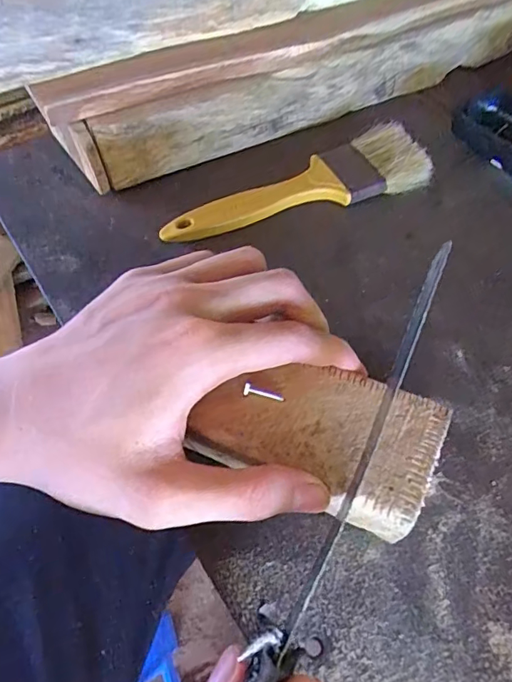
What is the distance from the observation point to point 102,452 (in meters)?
0.172

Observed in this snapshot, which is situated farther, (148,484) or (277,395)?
(277,395)

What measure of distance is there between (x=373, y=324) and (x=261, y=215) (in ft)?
0.312

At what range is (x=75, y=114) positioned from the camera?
289 mm

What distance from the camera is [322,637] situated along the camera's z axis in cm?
18.6

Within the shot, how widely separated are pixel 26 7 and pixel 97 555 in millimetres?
342

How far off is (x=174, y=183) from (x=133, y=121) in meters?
0.044

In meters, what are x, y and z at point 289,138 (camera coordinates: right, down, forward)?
(0.024, -0.142, 0.347)

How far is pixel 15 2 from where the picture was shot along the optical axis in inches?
10.49

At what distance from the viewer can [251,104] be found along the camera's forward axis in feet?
1.070

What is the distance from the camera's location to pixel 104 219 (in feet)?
0.976

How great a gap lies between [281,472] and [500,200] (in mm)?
243

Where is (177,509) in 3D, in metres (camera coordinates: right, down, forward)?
(-0.027, 0.059, 0.172)

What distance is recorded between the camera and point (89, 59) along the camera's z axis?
0.292m

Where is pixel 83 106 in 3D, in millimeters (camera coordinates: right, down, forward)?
(-100, -136, 286)

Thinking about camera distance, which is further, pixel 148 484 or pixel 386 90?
pixel 386 90

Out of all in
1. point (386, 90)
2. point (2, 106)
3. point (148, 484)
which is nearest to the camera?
point (148, 484)

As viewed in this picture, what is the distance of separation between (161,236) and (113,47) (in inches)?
4.79

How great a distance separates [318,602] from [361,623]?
1.7 centimetres

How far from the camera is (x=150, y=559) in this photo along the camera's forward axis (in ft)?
1.158

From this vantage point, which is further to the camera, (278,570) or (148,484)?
(278,570)

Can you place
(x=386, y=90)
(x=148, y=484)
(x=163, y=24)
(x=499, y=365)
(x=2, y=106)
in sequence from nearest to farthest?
(x=148, y=484)
(x=499, y=365)
(x=163, y=24)
(x=386, y=90)
(x=2, y=106)

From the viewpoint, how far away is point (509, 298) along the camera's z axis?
0.277m
